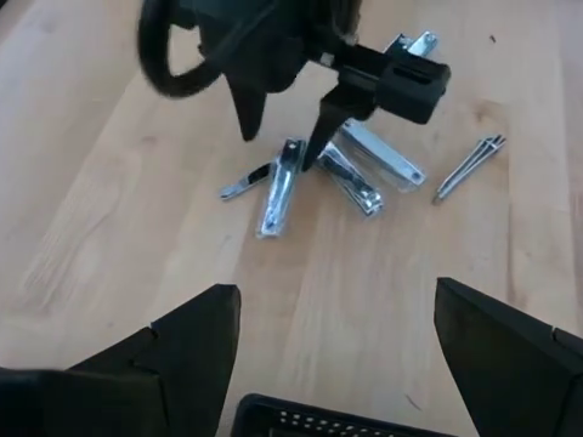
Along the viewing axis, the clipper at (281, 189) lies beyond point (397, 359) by 0.04 meters.
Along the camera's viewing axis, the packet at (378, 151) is 0.31 meters out.
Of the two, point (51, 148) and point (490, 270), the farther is point (51, 148).
